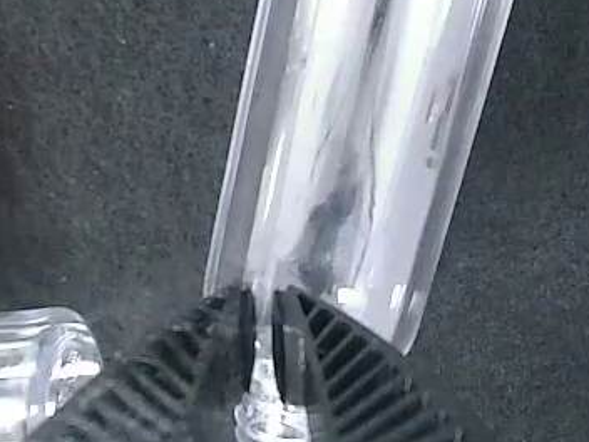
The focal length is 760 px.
> From this vantage point, how far off is the capless bottle near <363, 84> in mm?
134
> Camera distance of pixel <77, 37> in mm?
159
> what depth is pixel <52, 395> at
[mm]
171
> Depth reading at pixel <148, 221> in mm?
168
